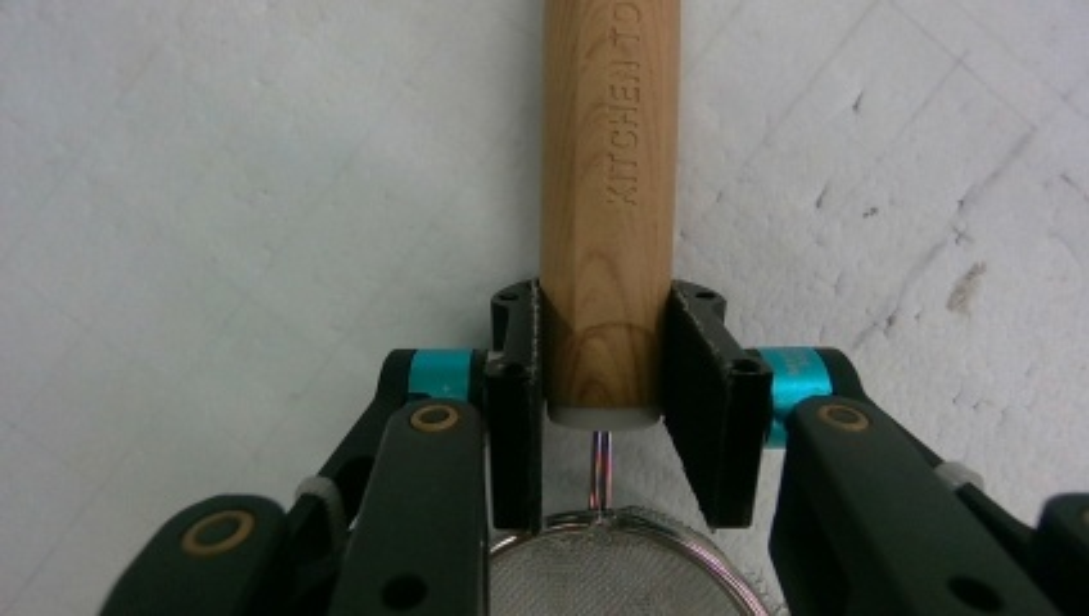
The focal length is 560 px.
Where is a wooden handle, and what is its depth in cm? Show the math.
Pixel: (609, 37)
Opposite edges: (544, 213), (672, 216)
Span in the image = √((672 − 544)² + (216 − 213)²) = 128 px
Real span ≈ 1.9 cm
Distance from the camera = focal length × real span / span in the image = 560 × 1.9 / 128 = 8.3 cm
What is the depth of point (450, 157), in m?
0.105
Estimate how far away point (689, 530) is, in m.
0.112
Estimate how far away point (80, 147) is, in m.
0.104
